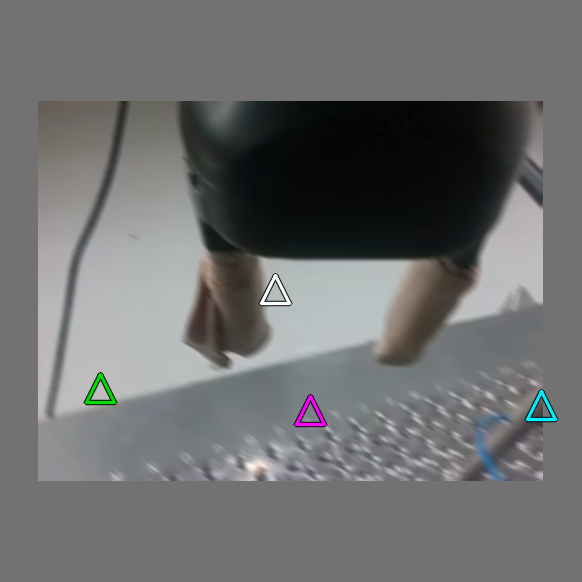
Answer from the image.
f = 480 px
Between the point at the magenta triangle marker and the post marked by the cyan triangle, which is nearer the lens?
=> the post marked by the cyan triangle
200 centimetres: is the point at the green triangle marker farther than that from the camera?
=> no
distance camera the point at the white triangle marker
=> 131.9 centimetres
